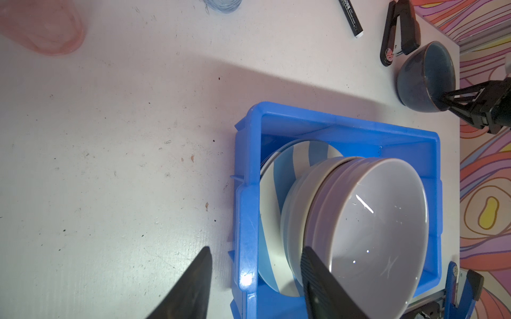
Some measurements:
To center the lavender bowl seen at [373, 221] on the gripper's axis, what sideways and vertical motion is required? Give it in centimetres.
Right: 14.8 centimetres and down: 8.1 centimetres.
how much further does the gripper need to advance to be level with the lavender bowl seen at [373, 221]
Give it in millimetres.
~103 millimetres.
